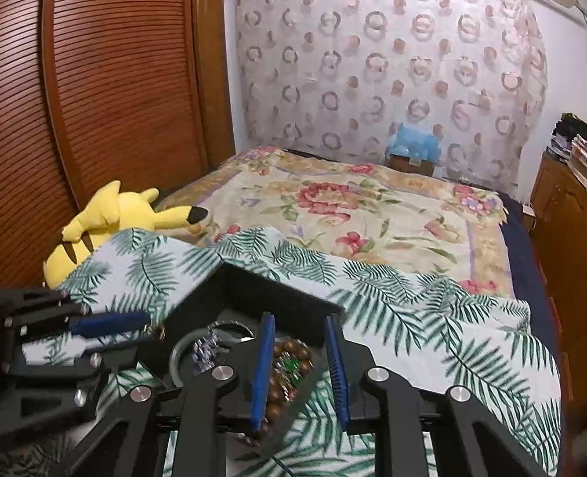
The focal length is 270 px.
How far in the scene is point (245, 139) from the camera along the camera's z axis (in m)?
2.31

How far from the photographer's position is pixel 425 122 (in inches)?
63.50

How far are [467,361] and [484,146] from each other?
1.85 m

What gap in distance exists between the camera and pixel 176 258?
0.36m

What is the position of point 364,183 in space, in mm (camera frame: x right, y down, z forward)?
(315, -249, 1166)

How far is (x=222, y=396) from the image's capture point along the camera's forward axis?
0.07 meters

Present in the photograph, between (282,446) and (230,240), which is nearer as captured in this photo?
(282,446)

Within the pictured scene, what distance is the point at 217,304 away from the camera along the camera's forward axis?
26.3cm

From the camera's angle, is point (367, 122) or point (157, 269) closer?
point (157, 269)

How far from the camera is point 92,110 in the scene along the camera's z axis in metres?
0.69

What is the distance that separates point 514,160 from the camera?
4.473 ft

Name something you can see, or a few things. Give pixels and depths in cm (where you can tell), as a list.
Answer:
- box (231, 284): 26.3 cm
- wooden slatted door (82, 91)
- beads (288, 368): 19.8 cm

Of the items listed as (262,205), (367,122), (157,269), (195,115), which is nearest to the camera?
(157,269)

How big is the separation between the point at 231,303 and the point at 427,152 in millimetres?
1799

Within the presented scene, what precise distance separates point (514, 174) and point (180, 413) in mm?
2153

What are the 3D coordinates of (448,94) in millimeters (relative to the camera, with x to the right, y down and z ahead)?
(1033, -993, 1420)

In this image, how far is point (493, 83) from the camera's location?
1.19 meters

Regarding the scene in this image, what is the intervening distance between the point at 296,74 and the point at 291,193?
4.081 ft
